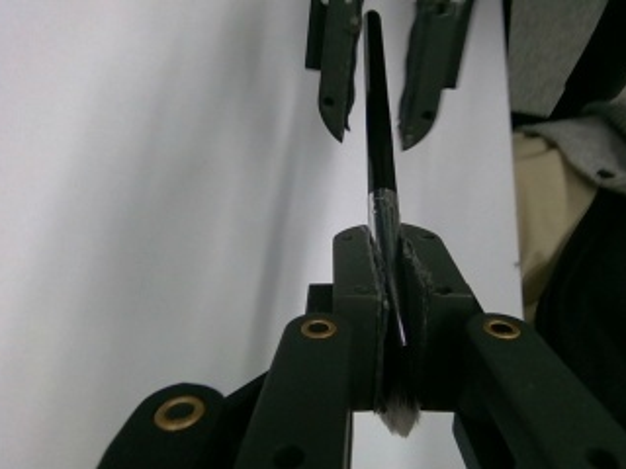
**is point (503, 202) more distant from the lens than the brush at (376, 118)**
Yes.

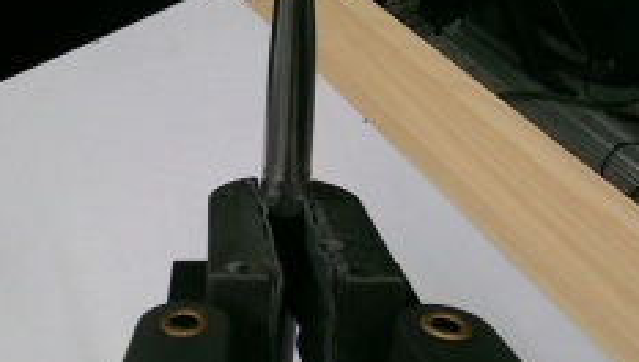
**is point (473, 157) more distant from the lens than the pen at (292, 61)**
Yes.

